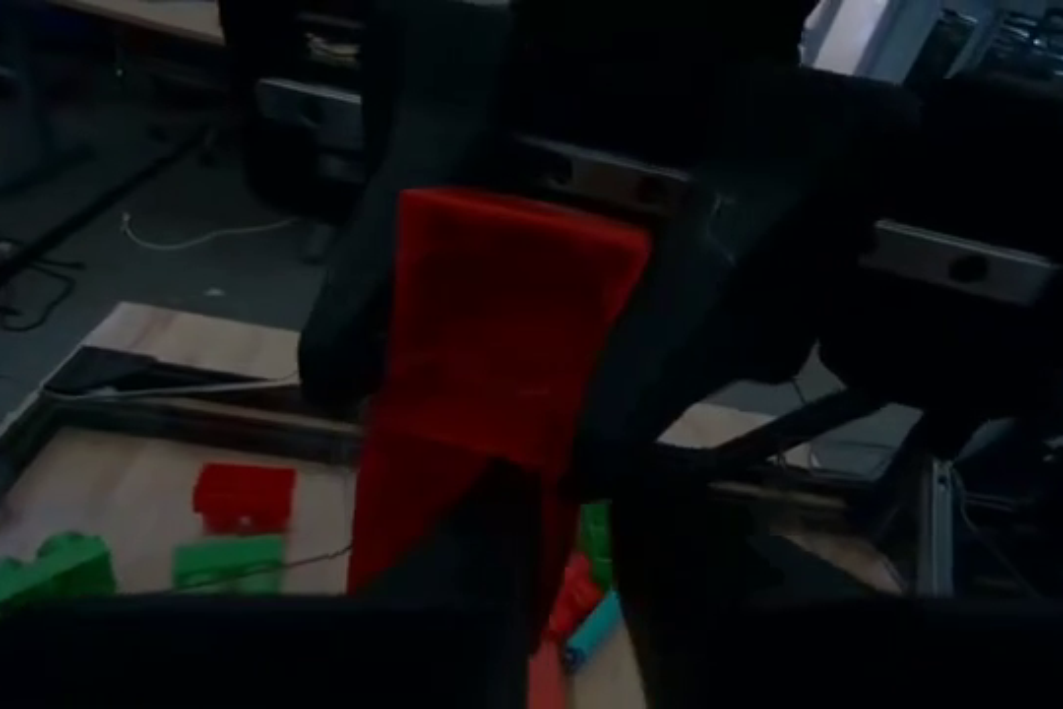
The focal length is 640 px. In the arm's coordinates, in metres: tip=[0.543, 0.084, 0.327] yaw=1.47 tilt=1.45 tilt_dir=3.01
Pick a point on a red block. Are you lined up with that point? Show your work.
Red block: pixel (487, 394)
Where the gripper would land if lowered straight down: (581, 471)
Error right in the image ≈ -0.020 m
Error up in the image ≈ -0.015 m, after correcting for the viewing angle (in raw pixels, the point is above the landing spot)
Image right, in the arm's axes = (cos(yaw), sin(yaw)) = (cos(1.47), sin(1.47)) = (0.101, 0.995)
Image up, in the arm's axes = (-sin(yaw), cos(yaw)) = (-0.995, 0.101)
Move = error right · image right + error up · image up = -0.020 · (0.101, 0.995) + (-0.015) · (-0.995, 0.101) = (0.013, -0.021) m
Target = tip + move = (0.543, 0.084) + (0.013, -0.021) = (0.556, 0.063) m
Distance to move = √(0.013² + (-0.021)²) = 0.025 m
Lined up (within 0.02 m)? 0.025 ≥ 0.02, so no
